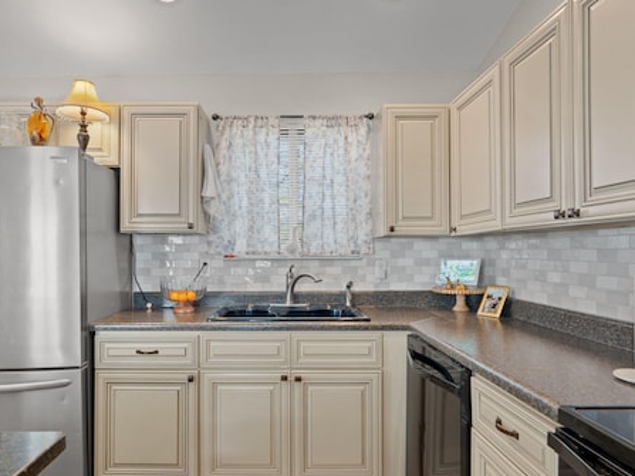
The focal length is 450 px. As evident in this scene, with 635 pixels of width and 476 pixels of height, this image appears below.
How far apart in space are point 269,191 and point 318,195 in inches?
13.2

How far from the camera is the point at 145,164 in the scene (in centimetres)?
265

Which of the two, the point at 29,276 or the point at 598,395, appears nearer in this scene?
the point at 598,395

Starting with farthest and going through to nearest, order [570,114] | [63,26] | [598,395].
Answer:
[63,26] > [570,114] > [598,395]

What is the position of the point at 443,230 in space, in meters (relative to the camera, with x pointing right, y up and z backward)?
(0.75, 0.04, -2.79)

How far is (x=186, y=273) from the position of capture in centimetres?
297

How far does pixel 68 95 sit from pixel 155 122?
0.62 metres

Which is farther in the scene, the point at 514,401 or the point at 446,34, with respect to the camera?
the point at 446,34

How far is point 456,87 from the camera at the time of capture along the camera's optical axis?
10.3 feet

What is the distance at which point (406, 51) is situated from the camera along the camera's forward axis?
2976mm

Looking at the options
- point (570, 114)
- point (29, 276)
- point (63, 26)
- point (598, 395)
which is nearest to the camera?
point (598, 395)

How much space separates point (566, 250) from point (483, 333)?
0.55 m

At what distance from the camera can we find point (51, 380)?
2125 mm

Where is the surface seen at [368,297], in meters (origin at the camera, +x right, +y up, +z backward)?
(0.33, -0.40, -3.04)

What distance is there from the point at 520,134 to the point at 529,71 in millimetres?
243

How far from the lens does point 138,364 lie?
2281 mm

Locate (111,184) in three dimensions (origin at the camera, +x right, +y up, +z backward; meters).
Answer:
(-1.25, 0.33, -2.62)

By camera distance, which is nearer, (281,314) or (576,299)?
(576,299)

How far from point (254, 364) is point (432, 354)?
2.97ft

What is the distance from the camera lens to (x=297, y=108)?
306 cm

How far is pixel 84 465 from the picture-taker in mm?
2169

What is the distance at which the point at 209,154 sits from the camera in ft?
9.15

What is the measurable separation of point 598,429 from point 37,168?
7.95 feet
